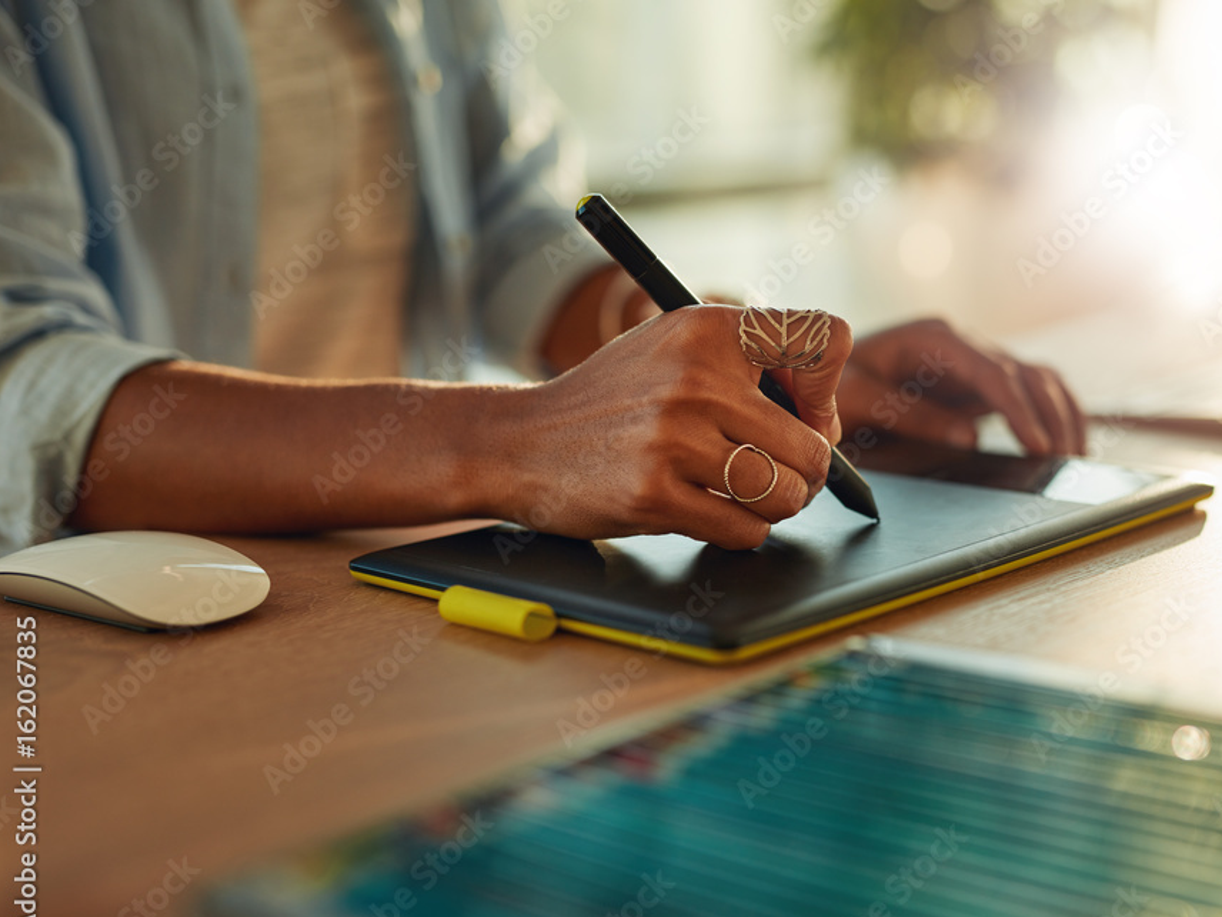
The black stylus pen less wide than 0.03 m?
Yes.
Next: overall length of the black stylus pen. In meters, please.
~0.138 m.
